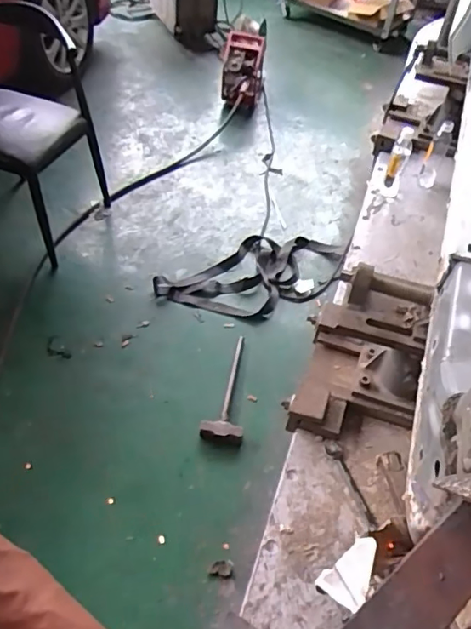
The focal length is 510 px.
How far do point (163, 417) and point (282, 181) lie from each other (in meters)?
1.579

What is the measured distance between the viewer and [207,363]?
1.871 metres

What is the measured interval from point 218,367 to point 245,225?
0.864 meters

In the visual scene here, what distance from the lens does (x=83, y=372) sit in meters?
1.849

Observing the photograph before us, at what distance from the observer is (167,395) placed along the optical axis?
5.823 ft

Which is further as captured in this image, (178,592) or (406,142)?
(406,142)

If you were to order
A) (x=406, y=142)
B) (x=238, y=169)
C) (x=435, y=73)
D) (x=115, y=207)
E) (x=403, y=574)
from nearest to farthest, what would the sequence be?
(x=403, y=574) < (x=406, y=142) < (x=435, y=73) < (x=115, y=207) < (x=238, y=169)

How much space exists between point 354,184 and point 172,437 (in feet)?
5.629

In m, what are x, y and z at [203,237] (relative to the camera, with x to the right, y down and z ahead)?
(-0.142, -0.341, 2.387)

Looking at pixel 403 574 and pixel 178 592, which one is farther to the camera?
pixel 178 592

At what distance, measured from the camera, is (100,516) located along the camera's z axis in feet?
4.799

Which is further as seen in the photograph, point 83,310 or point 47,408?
point 83,310

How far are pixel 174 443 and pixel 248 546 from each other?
1.323ft

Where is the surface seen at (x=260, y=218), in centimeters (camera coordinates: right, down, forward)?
(12.2, -45.0, 250.3)

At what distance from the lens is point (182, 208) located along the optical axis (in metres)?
2.567

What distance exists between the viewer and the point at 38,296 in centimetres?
209.5

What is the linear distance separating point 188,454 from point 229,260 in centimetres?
95.0

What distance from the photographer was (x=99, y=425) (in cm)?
168.6

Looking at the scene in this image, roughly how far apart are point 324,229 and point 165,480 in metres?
1.489

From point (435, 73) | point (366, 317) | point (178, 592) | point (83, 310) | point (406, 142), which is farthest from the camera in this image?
point (83, 310)

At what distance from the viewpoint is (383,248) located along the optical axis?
4.976 ft

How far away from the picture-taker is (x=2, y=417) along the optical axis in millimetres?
1741

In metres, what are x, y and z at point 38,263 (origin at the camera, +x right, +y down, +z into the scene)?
(-0.822, -0.207, 2.219)
